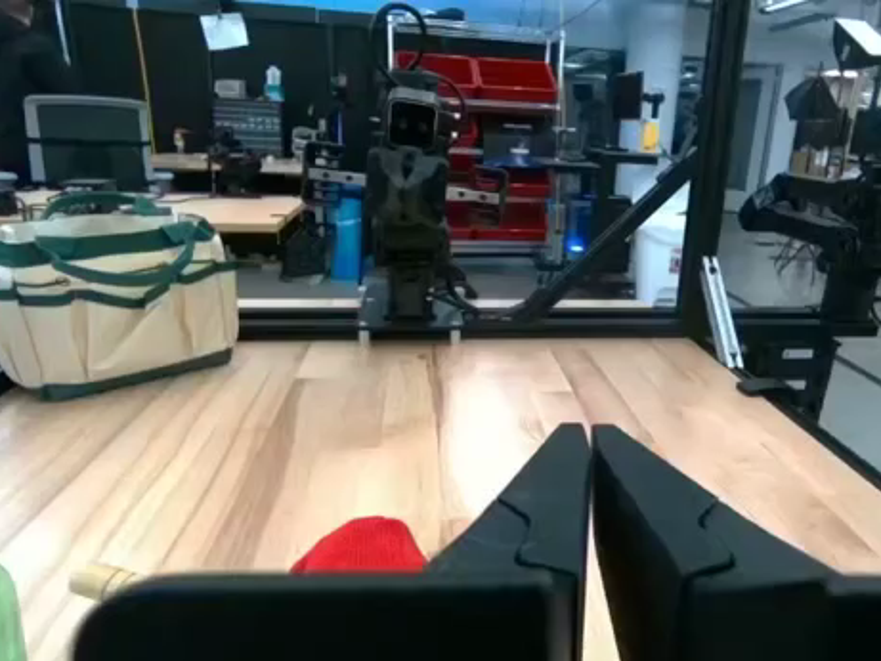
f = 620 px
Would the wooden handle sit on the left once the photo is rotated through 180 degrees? no
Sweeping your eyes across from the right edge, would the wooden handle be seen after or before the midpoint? after
